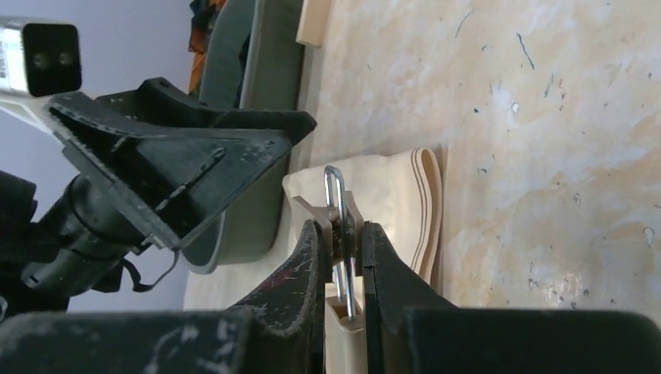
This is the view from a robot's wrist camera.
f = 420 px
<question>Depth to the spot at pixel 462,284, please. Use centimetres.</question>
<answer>21.3 cm</answer>
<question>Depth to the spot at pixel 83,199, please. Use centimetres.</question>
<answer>26.9 cm</answer>
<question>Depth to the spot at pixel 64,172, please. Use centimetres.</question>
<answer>80.2 cm</answer>
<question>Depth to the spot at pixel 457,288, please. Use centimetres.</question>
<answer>21.5 cm</answer>
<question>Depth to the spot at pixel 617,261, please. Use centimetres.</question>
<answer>14.7 cm</answer>
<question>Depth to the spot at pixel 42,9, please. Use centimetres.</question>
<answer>77.8 cm</answer>
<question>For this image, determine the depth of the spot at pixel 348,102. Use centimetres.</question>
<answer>35.6 cm</answer>
